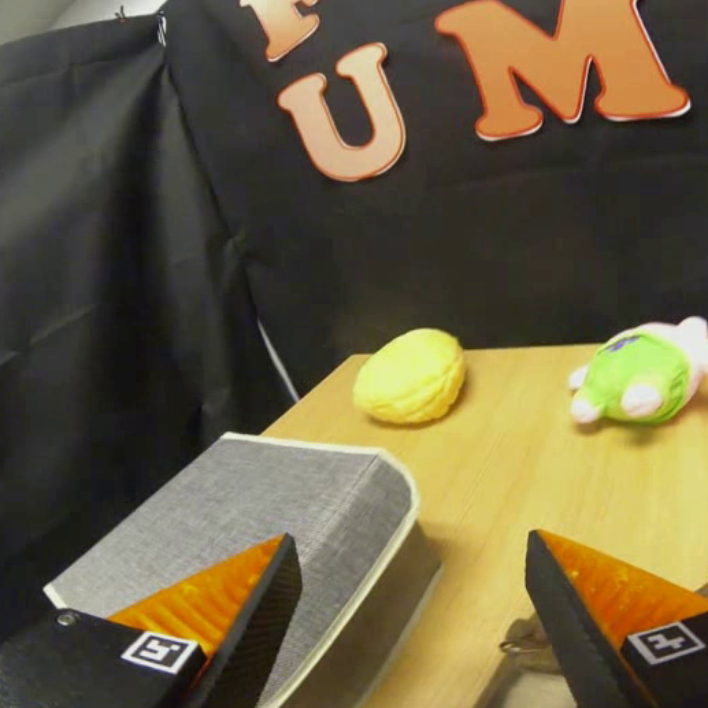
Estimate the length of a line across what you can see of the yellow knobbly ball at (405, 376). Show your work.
True size ~ 14.8 cm
Edge pixels: (358, 376), (464, 376)
Size in pixels = 464 - 358 = 106 px
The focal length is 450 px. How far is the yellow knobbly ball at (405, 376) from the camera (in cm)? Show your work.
Distance = focal length * true size / size in pixels = 450 * 14.8 / 106 = 62.8 cm
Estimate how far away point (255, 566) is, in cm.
12.0
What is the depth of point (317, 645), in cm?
21.2
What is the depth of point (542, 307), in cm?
75.9
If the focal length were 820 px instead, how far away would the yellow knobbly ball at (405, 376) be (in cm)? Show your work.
Distance = focal length * true size / size in pixels = 820 * 14.8 / 106 = 114.5 cm
